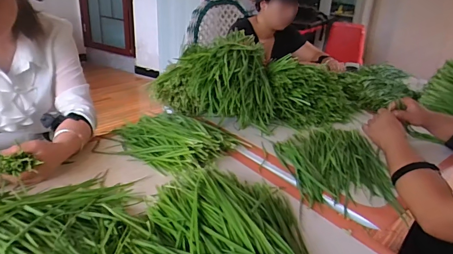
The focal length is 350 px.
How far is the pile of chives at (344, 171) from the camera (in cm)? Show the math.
Endpoints: (273, 145), (402, 213)
Physical span: about 35.7 cm
Span in pixels = sqrt((402 - 273)^2 + (213 - 145)^2) = 146 px
Depth = focal length * physical span / span in pixels = 350 * 35.7 / 146 = 85.6 cm
